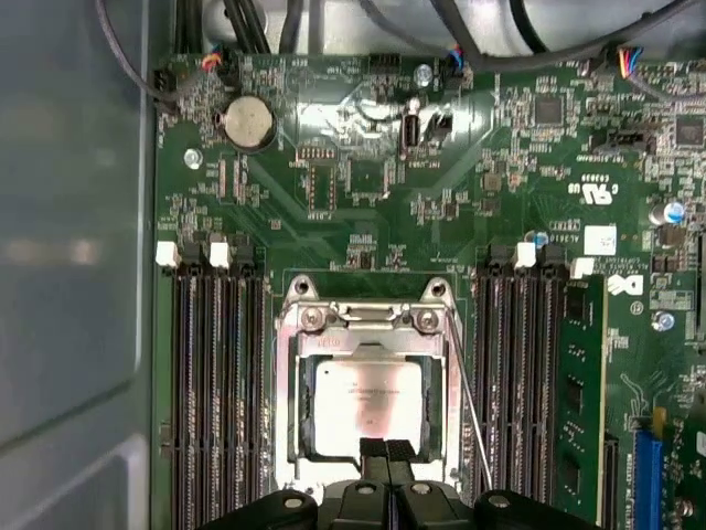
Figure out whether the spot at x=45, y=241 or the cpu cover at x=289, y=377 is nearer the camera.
The spot at x=45, y=241
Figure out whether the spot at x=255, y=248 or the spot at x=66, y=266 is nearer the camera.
The spot at x=66, y=266
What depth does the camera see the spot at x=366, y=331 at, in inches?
6.8 inches
